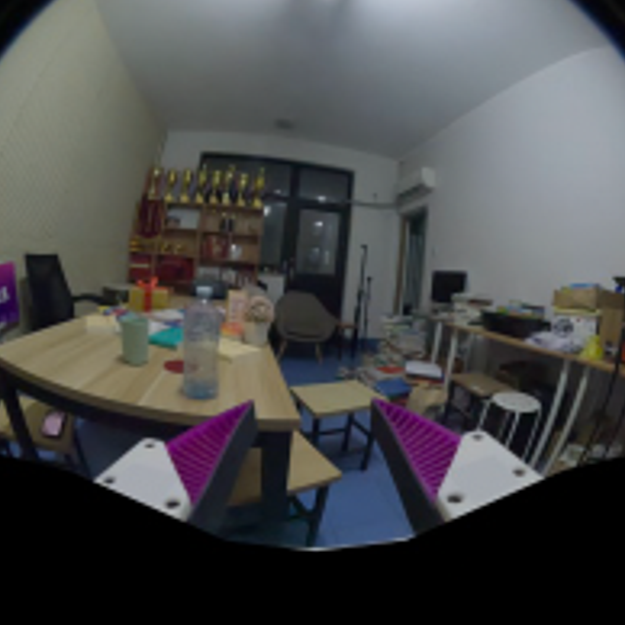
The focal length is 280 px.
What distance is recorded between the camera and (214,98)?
7.907ft

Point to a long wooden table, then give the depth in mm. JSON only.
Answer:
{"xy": [85, 365], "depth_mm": 476}

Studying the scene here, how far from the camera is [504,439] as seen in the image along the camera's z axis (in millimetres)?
1526

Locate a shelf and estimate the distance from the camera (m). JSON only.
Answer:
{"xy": [207, 220], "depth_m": 3.424}

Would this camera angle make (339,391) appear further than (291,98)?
No

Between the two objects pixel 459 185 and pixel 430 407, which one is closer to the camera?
pixel 430 407

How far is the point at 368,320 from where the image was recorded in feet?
14.56

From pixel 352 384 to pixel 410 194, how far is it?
340.3cm

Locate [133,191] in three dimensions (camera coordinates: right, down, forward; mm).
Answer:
(-2287, -1486, 2784)

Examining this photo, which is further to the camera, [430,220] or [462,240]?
[430,220]

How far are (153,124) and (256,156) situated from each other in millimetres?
1628

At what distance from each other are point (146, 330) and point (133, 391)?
0.605 ft

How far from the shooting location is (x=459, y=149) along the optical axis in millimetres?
2502

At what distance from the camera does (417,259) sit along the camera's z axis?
12.836 ft

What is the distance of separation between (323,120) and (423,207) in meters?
1.79

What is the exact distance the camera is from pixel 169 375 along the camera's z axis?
0.57 meters

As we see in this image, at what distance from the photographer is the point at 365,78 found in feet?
6.66

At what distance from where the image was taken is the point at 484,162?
2.11 metres

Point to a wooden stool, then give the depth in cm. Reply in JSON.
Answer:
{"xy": [333, 404], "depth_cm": 122.4}

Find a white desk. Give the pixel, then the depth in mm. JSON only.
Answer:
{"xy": [542, 346], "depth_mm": 1218}

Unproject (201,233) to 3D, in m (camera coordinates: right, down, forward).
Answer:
(-1.466, -1.017, 3.393)

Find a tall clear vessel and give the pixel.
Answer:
[201, 346]
